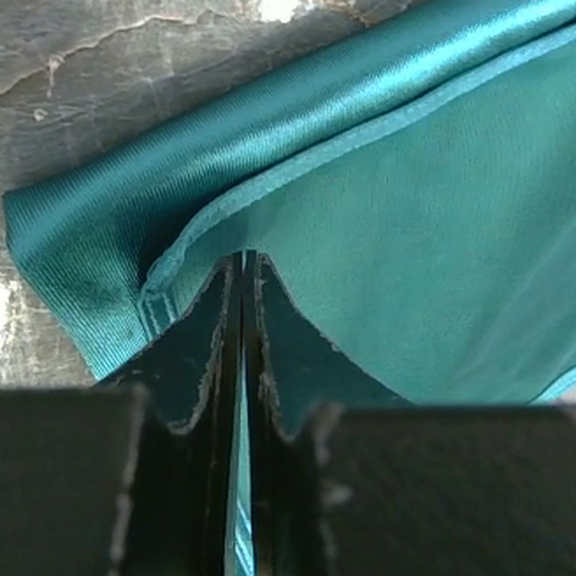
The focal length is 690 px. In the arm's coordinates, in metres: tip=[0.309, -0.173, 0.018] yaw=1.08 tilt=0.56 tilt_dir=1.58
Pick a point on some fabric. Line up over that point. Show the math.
Fabric: at (473, 187)
Where the gripper would land: (231, 257)
Offset right in the image ≈ 0.076 m
Offset up in the image ≈ -0.008 m, after correcting for the viewing angle (in raw pixels, the point is above the landing spot)
Image right, in the arm's axes = (cos(yaw), sin(yaw)) = (cos(1.08), sin(1.08)) = (0.471, 0.882)
Image up, in the arm's axes = (-sin(yaw), cos(yaw)) = (-0.882, 0.471)
Move = offset right * image right + offset up * image up = 0.076 * (0.471, 0.882) + (-0.008) * (-0.882, 0.471) = (0.043, 0.063) m
Target = tip + move = (0.309, -0.173) + (0.043, 0.063) = (0.352, -0.110) m
Distance to move = sqrt(0.043^2 + 0.063^2) = 0.076 m
Already lined up (within 0.02 m)? 0.076 >= 0.02, so no
